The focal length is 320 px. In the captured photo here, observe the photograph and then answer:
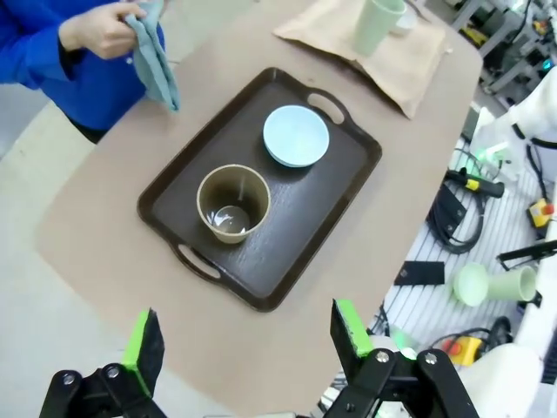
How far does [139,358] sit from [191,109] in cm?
54.2

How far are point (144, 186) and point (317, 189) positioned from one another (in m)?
0.307

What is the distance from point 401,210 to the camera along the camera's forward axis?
0.587 m

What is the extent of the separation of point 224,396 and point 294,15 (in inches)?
32.57

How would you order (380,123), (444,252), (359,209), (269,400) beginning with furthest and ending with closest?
(444,252) → (380,123) → (359,209) → (269,400)

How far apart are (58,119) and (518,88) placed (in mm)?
3559

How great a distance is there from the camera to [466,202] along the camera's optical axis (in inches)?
31.19

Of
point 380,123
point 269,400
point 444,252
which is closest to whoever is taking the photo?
point 269,400

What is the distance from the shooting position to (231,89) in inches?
23.15

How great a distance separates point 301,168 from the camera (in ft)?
1.859

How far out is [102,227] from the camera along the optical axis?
488 mm

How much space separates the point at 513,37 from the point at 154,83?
2.777 meters

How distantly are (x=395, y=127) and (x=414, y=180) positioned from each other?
0.124 meters

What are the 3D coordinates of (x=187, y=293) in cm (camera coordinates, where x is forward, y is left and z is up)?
(48.8, 13.6, -12.5)

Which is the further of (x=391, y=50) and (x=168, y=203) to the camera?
(x=391, y=50)

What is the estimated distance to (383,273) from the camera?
551mm

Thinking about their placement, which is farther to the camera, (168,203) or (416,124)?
(416,124)

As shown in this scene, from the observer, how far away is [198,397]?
3.769 ft

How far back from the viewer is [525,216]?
0.830 metres

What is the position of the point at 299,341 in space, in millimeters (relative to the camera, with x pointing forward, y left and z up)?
(500, -47, -210)

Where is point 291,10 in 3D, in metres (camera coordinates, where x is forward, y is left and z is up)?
(0.669, -0.048, 0.509)

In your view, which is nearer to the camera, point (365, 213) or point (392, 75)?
point (365, 213)

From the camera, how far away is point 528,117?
25.61 inches
